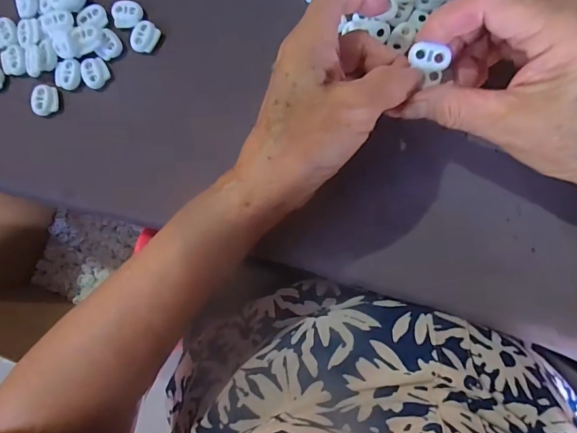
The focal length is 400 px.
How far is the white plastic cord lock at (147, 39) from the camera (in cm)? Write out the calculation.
Opposite edges: (152, 22), (135, 51)
Physical span ≈ 2.4 cm
Apparent span = √((152 - 135)² + (51 - 22)²) = 34 px
Depth = focal length · physical span / apparent span = 400 · 2.4 / 34 = 28.2 cm
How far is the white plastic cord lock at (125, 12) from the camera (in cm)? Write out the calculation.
Opposite edges: (110, 13), (143, 13)
Physical span ≈ 2.4 cm
Apparent span = 143 - 110 = 33 px
Depth = focal length · physical span / apparent span = 400 · 2.4 / 33 = 29.1 cm
